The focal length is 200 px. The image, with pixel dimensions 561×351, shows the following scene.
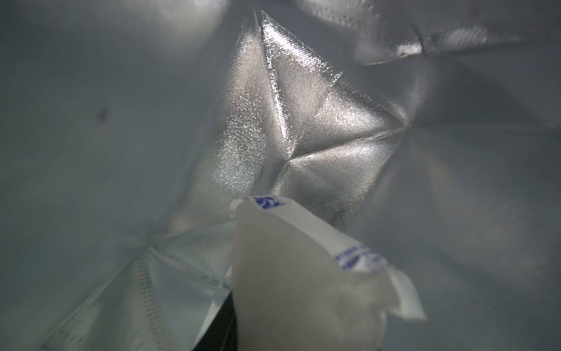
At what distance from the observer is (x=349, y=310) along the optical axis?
0.066 m

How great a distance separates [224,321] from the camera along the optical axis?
67 millimetres

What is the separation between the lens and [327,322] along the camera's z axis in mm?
63

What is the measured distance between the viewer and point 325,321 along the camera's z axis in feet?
0.207

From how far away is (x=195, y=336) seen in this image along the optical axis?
0.663ft

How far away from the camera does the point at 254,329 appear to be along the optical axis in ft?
0.212

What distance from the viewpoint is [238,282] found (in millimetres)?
74

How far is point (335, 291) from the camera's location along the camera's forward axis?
6.9 cm
